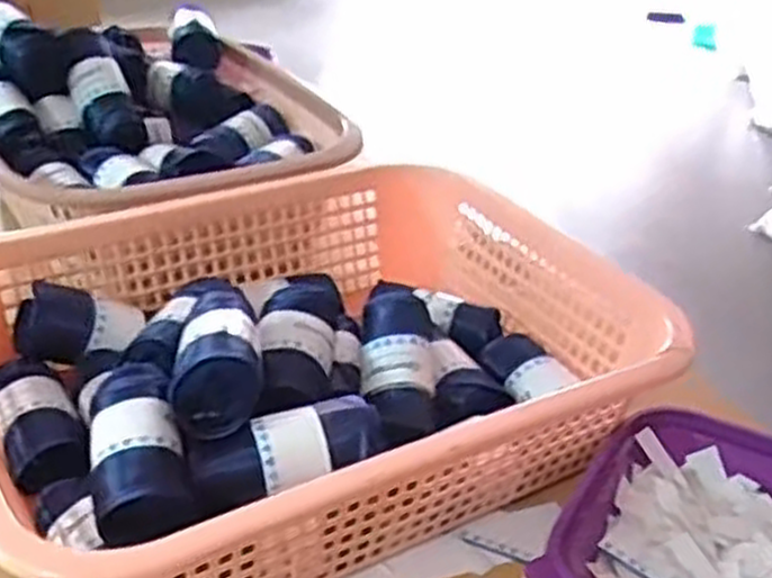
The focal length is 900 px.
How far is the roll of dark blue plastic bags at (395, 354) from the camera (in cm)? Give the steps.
Edge pixels: (396, 284), (401, 442)
Physical span ~ 9.6 cm
Apparent span = sqrt((401 - 396)**2 + (442 - 284)**2) = 158 px
Depth = focal length * physical span / apparent span = 900 * 9.6 / 158 = 54.7 cm
